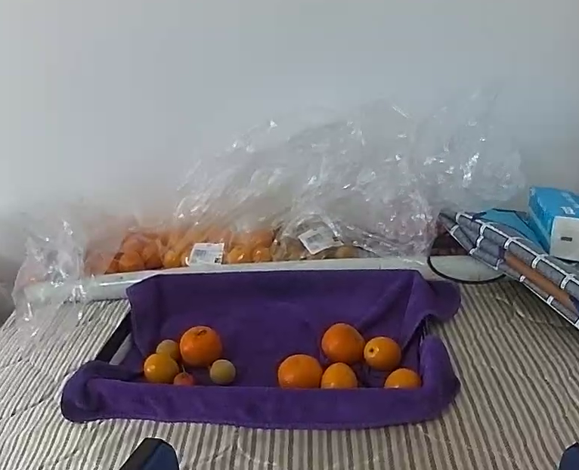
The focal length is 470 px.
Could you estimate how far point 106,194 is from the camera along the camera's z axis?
0.73m

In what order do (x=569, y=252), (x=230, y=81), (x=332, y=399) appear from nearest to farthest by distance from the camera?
(x=332, y=399)
(x=569, y=252)
(x=230, y=81)

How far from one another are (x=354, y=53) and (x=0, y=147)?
613 millimetres

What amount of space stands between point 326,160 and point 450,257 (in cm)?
21.9

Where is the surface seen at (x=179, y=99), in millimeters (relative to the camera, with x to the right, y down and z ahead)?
(-168, -205, 671)

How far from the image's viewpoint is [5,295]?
2.357 ft

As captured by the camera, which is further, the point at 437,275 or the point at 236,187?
the point at 236,187

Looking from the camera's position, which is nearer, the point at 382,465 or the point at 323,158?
the point at 382,465

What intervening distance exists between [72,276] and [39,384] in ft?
0.49

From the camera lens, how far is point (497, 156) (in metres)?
0.66

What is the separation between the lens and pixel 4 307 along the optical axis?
71.4cm

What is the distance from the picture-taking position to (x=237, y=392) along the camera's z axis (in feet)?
1.20

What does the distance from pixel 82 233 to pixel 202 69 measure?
0.28 metres

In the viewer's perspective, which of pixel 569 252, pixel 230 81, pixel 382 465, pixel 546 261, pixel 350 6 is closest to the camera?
pixel 382 465

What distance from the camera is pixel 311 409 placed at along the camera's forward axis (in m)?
0.36

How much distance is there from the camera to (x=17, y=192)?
741 millimetres

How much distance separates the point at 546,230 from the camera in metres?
0.52

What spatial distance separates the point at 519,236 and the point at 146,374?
0.44 meters

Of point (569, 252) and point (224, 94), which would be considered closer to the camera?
point (569, 252)

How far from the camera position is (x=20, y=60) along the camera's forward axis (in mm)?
650

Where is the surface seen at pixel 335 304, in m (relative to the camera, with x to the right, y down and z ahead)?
(0.051, 0.078, 0.517)

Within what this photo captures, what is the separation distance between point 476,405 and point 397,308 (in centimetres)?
15.0

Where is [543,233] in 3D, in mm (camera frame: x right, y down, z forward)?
(324, -10, 540)
